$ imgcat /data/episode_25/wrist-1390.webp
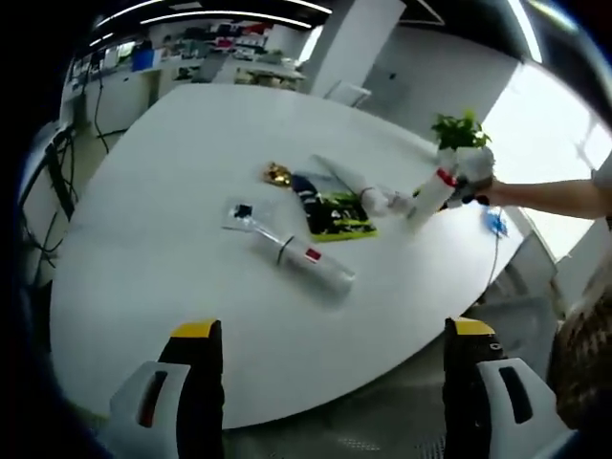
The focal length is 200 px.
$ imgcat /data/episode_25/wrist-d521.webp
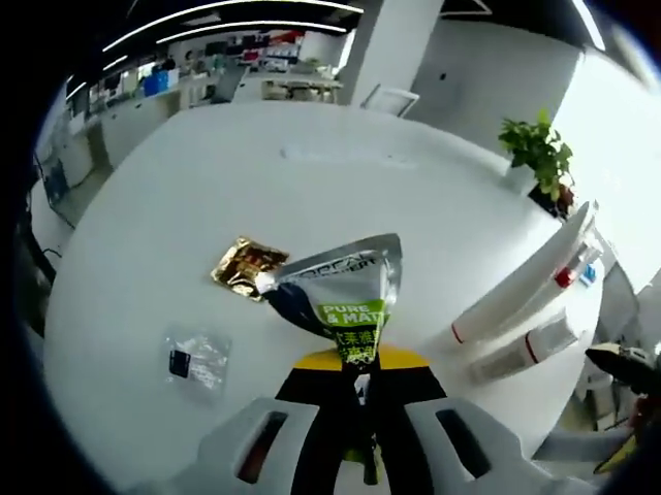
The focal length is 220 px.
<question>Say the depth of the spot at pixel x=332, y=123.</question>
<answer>22.1 inches.</answer>
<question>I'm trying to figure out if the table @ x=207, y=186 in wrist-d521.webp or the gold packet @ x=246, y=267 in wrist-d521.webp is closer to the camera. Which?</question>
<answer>The gold packet is nearer the lens.</answer>
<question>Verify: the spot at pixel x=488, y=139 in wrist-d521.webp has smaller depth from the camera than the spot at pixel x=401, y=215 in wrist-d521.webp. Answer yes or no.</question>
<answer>no</answer>
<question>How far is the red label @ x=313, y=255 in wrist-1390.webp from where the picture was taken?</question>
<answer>8.3 inches or so.</answer>
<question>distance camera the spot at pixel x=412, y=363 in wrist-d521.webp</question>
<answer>Around 3.3 inches.</answer>
